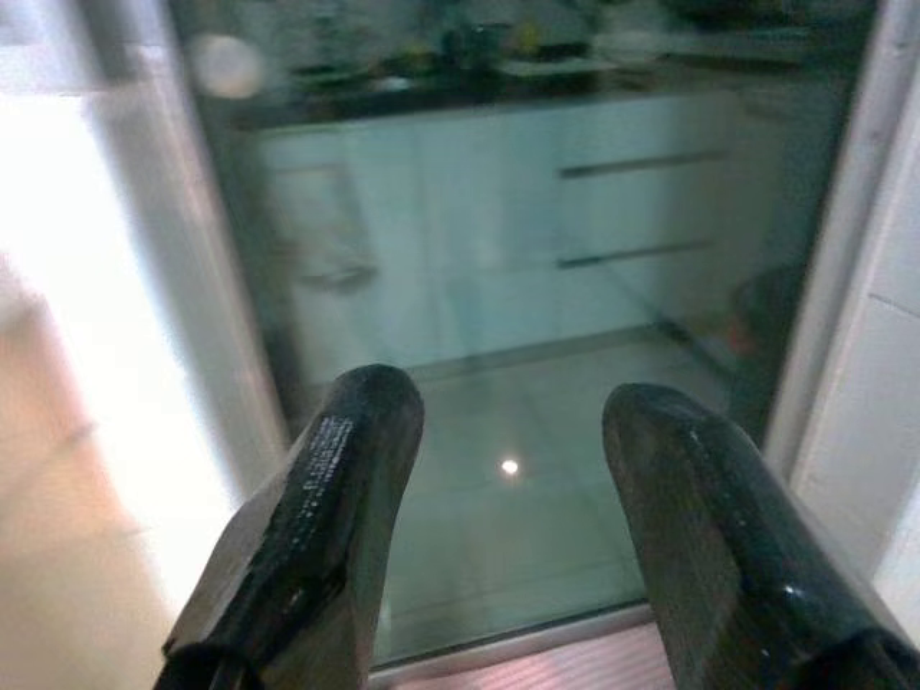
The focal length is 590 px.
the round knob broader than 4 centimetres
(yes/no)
yes
